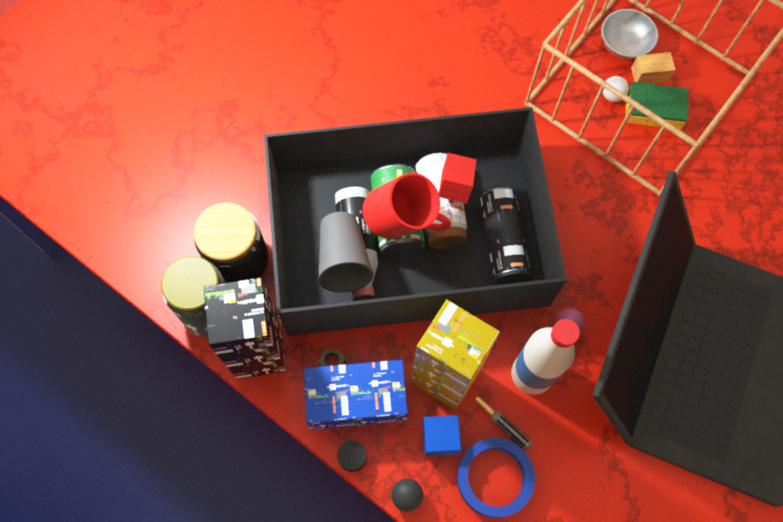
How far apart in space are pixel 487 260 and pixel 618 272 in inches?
7.61

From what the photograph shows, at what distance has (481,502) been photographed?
3.590ft

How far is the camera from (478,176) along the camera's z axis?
1274 millimetres

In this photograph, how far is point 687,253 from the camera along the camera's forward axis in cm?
120.2

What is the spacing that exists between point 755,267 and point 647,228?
0.163 m

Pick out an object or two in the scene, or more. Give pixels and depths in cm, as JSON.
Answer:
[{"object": "block", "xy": [653, 68], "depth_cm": 130.4}, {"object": "screwdriver", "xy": [506, 425], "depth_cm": 113.7}]

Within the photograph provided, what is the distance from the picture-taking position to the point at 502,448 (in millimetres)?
1118

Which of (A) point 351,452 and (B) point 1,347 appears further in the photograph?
(B) point 1,347

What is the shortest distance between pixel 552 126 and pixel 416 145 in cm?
22.8

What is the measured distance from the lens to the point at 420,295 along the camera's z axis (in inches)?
42.83

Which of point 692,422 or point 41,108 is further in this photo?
point 41,108

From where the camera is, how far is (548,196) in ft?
3.727

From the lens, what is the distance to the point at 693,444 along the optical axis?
1133 mm

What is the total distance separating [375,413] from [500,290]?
0.230 metres

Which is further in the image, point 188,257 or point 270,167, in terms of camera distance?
point 270,167

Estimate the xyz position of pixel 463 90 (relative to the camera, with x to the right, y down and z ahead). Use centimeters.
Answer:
(11.5, -27.0, 132.7)

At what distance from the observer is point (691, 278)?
1.213m

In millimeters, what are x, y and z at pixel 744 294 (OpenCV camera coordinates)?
(508, 49, 1205)
